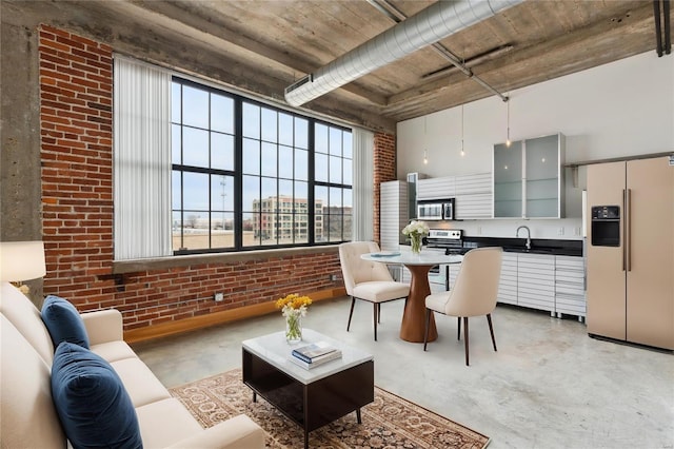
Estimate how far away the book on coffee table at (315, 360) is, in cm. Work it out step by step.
Opposite edges: (289, 360), (342, 355)
Real size ≈ 31.1 cm
Apparent size = √((342 - 289)² + (360 - 355)²) = 53 px
Focal length ≈ 340 px
Depth = focal length · real size / apparent size = 340 · 31.1 / 53 = 199.5 cm
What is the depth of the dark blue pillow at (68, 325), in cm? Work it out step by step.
Opposite edges: (46, 296), (88, 348)
Real size ≈ 37.3 cm
Apparent size = √((88 - 46)² + (348 - 296)²) = 67 px
Depth = focal length · real size / apparent size = 340 · 37.3 / 67 = 189.3 cm
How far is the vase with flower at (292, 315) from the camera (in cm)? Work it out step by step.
Opposite edges: (294, 293), (294, 343)
Real size ≈ 33.5 cm
Apparent size = 343 - 293 = 50 px
Depth = focal length · real size / apparent size = 340 · 33.5 / 50 = 227.8 cm
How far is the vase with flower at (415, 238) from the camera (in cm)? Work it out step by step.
Opposite edges: (415, 220), (415, 253)
Real size ≈ 36.8 cm
Apparent size = 253 - 220 = 33 px
Depth = focal length · real size / apparent size = 340 · 36.8 / 33 = 379.2 cm
